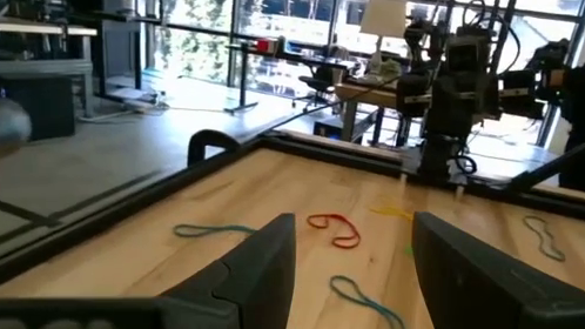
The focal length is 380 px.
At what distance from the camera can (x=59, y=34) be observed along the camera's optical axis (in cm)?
360.3

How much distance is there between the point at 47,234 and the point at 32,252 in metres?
0.028

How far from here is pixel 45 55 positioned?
347.2 cm

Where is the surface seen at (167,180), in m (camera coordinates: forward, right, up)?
(0.575, -0.182, -0.023)

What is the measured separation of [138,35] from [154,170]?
232.4cm

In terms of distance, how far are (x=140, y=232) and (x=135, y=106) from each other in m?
4.004

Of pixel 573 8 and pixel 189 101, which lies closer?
pixel 573 8

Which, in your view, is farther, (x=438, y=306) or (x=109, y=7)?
(x=109, y=7)

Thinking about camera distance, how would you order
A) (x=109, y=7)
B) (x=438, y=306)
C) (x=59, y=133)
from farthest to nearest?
1. (x=109, y=7)
2. (x=59, y=133)
3. (x=438, y=306)

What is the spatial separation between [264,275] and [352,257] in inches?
15.88

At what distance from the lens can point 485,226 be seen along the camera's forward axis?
1.885 ft

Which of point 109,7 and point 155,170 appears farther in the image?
point 109,7

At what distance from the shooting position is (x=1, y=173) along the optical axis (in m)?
2.421

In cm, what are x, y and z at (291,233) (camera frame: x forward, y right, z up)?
(9.5, 0.0, -1.7)

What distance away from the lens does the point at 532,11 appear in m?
3.346

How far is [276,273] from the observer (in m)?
0.077

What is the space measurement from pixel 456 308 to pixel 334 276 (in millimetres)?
349

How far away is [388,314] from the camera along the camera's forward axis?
36.4cm

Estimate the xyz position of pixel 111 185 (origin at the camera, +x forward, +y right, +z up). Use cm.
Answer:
(244.1, -111.6, -12.7)

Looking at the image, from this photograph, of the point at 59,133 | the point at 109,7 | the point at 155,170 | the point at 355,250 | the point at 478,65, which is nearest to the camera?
the point at 355,250

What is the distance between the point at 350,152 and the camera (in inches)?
33.11

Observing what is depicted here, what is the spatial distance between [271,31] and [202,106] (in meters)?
1.083

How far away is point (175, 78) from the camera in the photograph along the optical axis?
4527mm
